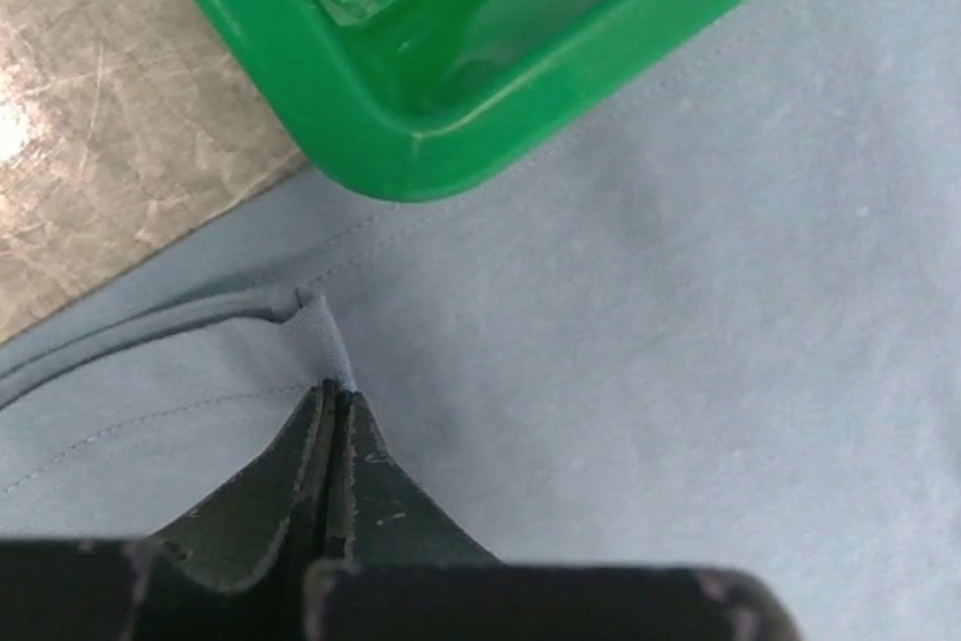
The cloth located at (714, 333) sideways from the fingers: how far? Answer: 9.4 cm right
Depth estimate for the cloth located at (714, 333), please. Answer: about 20.5 cm
